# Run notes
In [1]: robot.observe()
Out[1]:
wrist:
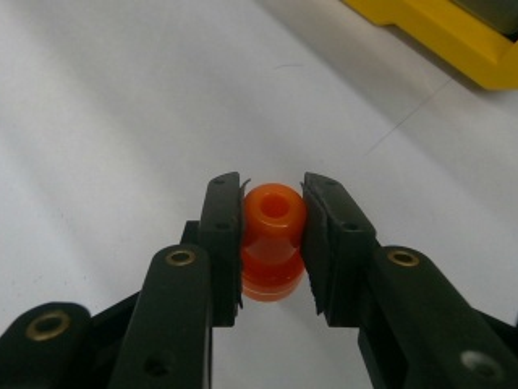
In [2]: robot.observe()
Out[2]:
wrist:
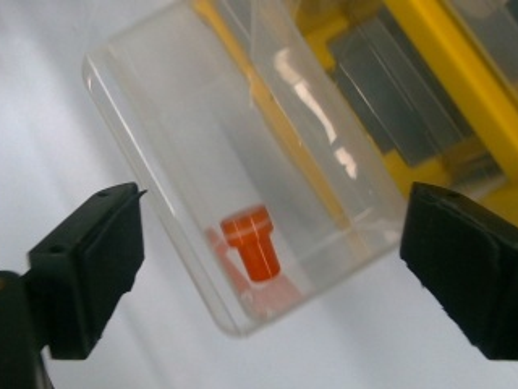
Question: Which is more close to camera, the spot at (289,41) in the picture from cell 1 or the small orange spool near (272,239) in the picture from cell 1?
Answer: The small orange spool near (272,239) in the picture from cell 1.

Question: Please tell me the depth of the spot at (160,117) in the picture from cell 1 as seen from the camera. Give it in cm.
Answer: 17.6 cm.

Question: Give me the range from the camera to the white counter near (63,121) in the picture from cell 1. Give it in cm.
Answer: 17.2 cm.

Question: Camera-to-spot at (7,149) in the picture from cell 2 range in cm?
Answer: 30.7 cm.

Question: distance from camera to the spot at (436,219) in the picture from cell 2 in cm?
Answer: 8.7 cm.

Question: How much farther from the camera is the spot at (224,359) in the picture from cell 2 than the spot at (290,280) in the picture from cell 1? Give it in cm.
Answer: 20.0 cm.

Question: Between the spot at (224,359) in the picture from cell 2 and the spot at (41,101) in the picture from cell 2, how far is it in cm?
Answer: 28.7 cm.

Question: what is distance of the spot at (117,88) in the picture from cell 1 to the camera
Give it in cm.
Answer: 18.0 cm.

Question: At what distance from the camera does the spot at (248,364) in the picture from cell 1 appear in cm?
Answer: 14.1 cm.

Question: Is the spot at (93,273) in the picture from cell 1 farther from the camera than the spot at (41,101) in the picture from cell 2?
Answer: No.

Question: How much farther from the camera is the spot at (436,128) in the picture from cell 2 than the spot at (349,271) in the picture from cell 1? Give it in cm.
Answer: 13.0 cm.

